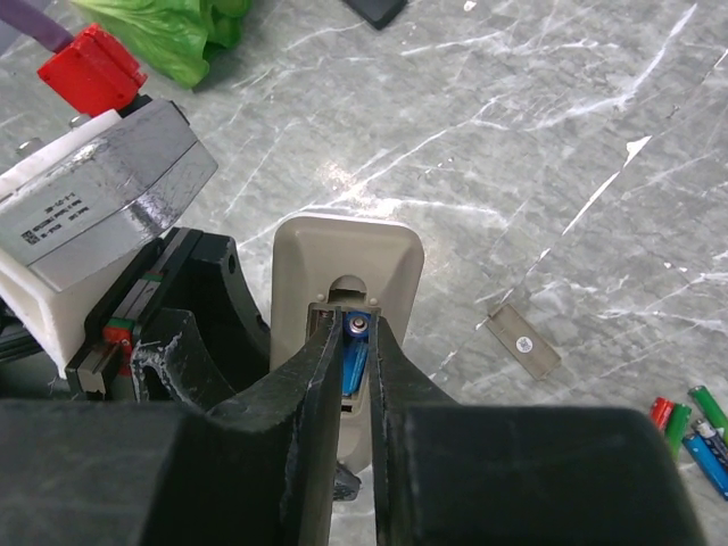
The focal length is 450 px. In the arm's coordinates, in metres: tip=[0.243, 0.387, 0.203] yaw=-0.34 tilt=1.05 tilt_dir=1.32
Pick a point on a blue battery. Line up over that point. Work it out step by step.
Blue battery: pixel (694, 443)
Where the gripper would land: (356, 325)
Offset right in the image ≈ 0.190 m
Offset up in the image ≈ -0.069 m
Image right, in the arm's axes = (cos(yaw), sin(yaw)) = (cos(-0.34), sin(-0.34)) = (0.943, -0.333)
Image up, in the arm's axes = (-sin(yaw), cos(yaw)) = (0.333, 0.943)
Move = offset right * image right + offset up * image up = 0.190 * (0.943, -0.333) + (-0.069) * (0.333, 0.943) = (0.156, -0.128) m
Target = tip + move = (0.243, 0.387) + (0.156, -0.128) = (0.399, 0.259) m
Distance to move = sqrt(0.156^2 + (-0.128)^2) = 0.202 m
Lined up already (within 0.02 m)? 0.202 >= 0.02, so no
